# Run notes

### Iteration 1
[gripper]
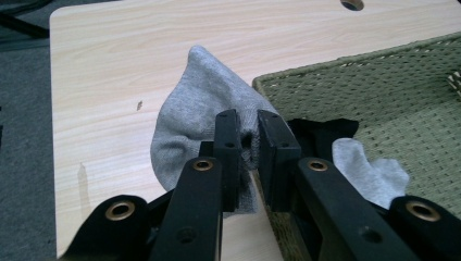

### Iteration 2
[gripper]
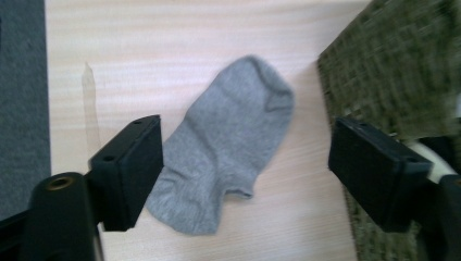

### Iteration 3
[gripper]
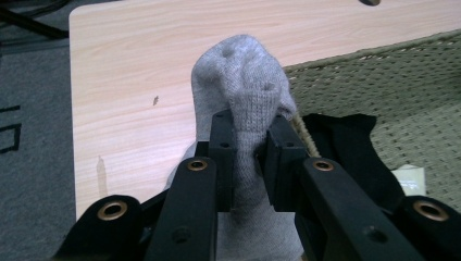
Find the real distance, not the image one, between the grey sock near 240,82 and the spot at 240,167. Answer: 0.036 m
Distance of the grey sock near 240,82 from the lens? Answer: 0.100 m
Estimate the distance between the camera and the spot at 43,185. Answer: 0.905 m
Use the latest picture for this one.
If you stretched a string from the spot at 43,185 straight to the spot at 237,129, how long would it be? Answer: 1.108 m
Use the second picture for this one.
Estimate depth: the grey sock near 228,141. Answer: 0.200 m
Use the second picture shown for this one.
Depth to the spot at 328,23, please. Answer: 0.233 m
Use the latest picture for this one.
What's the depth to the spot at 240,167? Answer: 0.097 m
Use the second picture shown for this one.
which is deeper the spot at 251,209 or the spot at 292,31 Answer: the spot at 292,31
